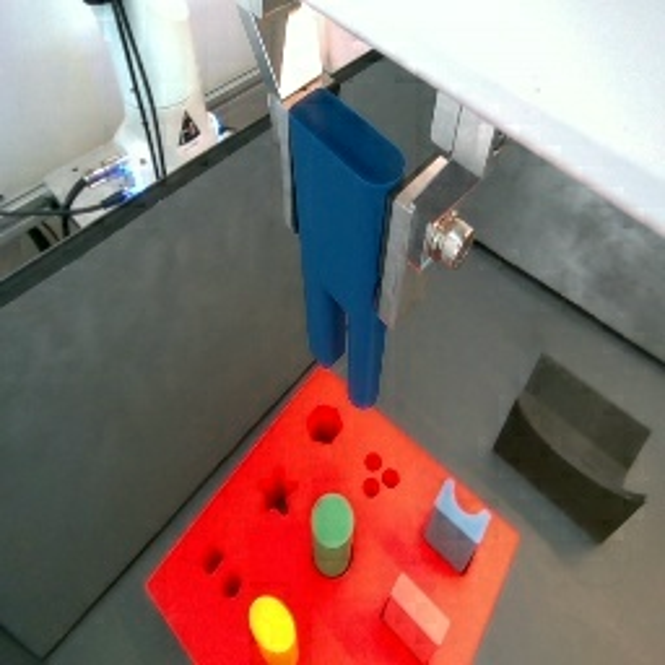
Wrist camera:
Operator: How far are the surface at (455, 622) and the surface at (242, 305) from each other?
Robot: Close to 311 mm.
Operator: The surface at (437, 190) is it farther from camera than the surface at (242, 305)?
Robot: no
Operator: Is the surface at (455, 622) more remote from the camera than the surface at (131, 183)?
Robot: no
